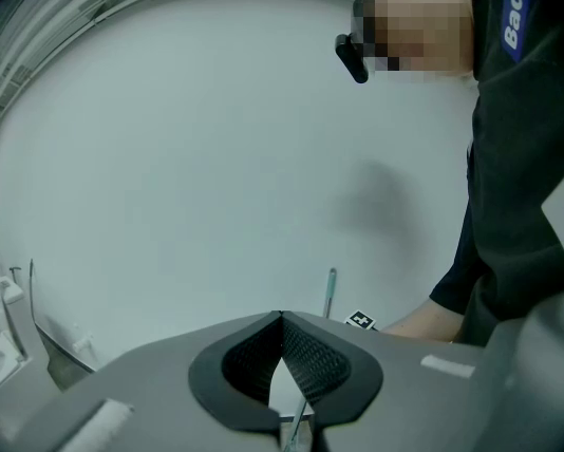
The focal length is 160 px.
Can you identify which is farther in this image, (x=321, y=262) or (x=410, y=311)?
(x=410, y=311)

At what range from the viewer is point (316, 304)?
526mm

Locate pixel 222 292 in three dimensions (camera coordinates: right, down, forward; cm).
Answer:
(-19.9, 22.0, 48.5)

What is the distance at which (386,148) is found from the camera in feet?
1.699

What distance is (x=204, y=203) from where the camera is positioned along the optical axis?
0.460 m

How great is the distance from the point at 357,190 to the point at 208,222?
1.644 ft

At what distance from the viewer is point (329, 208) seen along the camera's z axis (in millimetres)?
507

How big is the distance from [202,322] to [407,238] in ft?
2.821

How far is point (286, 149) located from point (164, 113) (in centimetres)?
45.9

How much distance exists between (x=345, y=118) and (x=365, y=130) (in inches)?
3.43

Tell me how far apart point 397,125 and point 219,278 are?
0.911m

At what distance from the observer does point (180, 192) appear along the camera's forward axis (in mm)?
447

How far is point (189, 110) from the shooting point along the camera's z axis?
0.430 m

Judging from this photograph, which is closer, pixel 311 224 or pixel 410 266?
pixel 311 224

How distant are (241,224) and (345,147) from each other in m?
0.437

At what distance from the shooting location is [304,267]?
0.511 meters

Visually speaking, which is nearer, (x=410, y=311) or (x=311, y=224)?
(x=311, y=224)

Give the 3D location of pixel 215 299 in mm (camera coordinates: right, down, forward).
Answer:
(-224, 248, 483)

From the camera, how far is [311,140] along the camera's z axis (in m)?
0.487

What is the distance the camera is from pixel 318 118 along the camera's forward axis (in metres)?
0.484

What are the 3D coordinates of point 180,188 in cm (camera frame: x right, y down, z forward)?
(-32.1, -12.2, 44.6)
